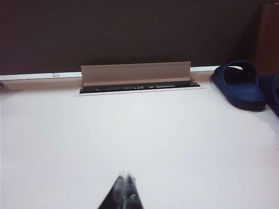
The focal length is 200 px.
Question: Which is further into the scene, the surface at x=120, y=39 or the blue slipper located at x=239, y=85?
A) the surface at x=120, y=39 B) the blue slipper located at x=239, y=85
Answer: A)

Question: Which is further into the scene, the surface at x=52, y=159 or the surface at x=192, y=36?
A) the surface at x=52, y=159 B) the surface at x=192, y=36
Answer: B)

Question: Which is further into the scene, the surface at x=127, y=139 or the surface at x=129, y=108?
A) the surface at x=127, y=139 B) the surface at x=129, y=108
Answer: B)

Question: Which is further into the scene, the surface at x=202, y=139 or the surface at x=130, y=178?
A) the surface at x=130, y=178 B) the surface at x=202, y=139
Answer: B)

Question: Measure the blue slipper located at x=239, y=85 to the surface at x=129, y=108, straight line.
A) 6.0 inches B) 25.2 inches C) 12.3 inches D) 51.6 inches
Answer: C)

